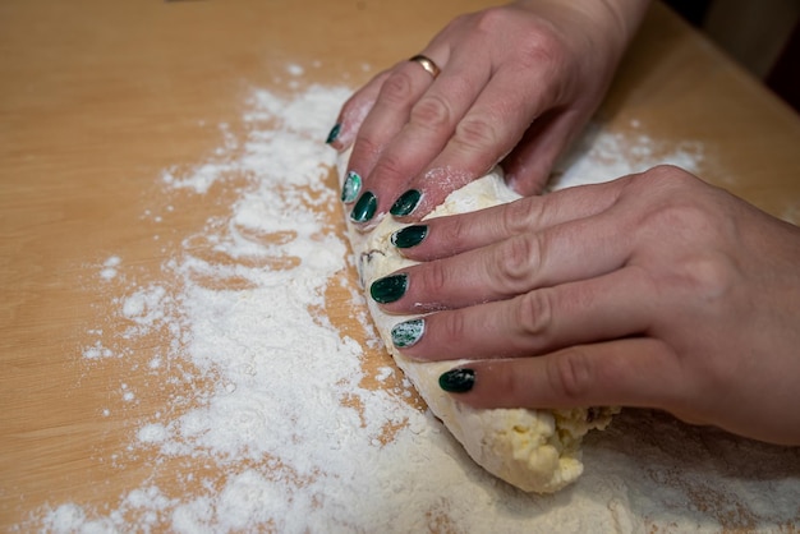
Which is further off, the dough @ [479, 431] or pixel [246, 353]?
Pixel [246, 353]

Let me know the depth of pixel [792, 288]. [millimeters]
389 mm

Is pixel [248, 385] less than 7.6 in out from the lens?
No

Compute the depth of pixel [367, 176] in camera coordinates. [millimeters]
504 mm

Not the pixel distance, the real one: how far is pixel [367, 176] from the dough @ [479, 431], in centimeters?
17.2 cm

